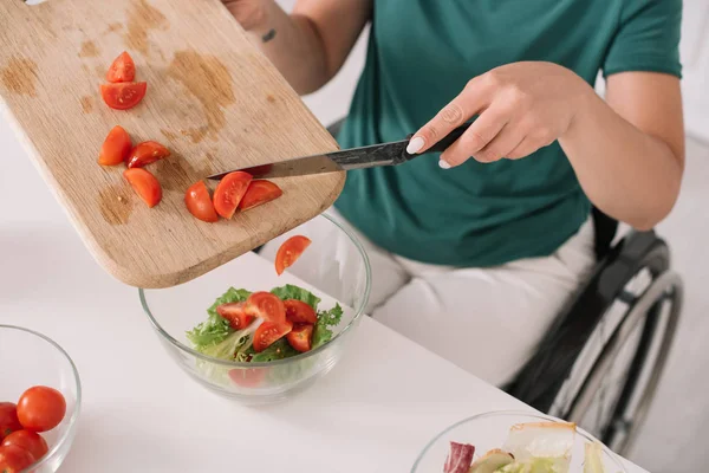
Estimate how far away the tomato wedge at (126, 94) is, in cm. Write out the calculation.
Endpoints: (100, 92), (146, 91)
Real size ≈ 6.1 cm
Size in the image = √((146 - 100)² + (92 - 91)²) = 46 px
Focal length ≈ 750 px
Distance = focal length · real size / size in the image = 750 · 6.1 / 46 = 99.5 cm
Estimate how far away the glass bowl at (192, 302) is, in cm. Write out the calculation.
Endpoints: (168, 353), (370, 269)
Real size ≈ 28.9 cm
Size in the image = √((370 - 168)² + (353 - 269)²) = 219 px
Distance = focal length · real size / size in the image = 750 · 28.9 / 219 = 99.0 cm
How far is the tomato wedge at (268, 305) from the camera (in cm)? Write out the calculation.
Endpoints: (245, 302), (285, 318)
Real size ≈ 5.2 cm
Size in the image = √((285 - 245)² + (318 - 302)²) = 43 px
Distance = focal length · real size / size in the image = 750 · 5.2 / 43 = 90.7 cm
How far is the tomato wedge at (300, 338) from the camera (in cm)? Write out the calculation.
Endpoints: (300, 324), (300, 353)
Real size ≈ 3.5 cm
Size in the image = 353 - 324 = 29 px
Distance = focal length · real size / size in the image = 750 · 3.5 / 29 = 90.5 cm
